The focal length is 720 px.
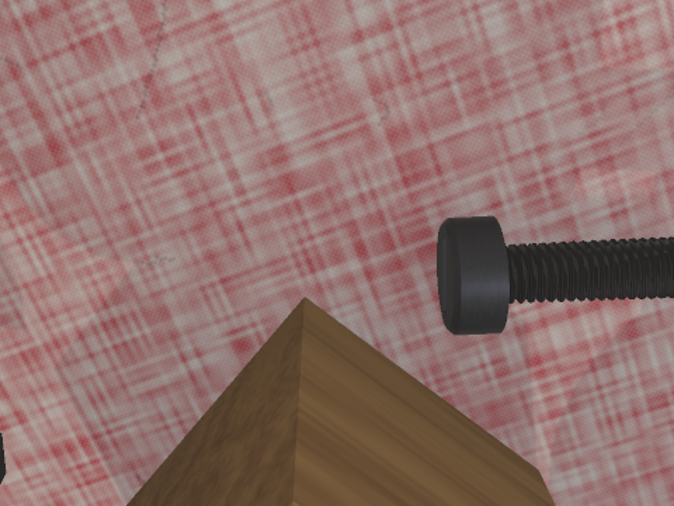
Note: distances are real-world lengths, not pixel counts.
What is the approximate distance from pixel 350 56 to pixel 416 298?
0.044m

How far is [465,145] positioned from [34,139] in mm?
72

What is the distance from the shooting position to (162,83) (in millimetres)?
117

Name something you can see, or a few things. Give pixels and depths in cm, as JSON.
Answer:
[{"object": "bolt", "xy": [551, 271], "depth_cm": 11.5}]

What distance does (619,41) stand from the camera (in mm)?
116

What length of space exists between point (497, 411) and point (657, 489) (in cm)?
3.6

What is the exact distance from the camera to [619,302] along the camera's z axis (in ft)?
0.429

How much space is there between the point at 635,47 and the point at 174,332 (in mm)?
92

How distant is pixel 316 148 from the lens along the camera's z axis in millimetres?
121

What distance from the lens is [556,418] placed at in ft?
0.454

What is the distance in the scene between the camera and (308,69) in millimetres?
116

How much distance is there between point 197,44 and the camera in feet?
0.376

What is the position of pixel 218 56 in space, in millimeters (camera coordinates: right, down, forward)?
(-19, -32, 115)

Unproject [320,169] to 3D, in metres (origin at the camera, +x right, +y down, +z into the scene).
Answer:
(-0.003, -0.014, 0.122)

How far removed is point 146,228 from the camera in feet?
0.409
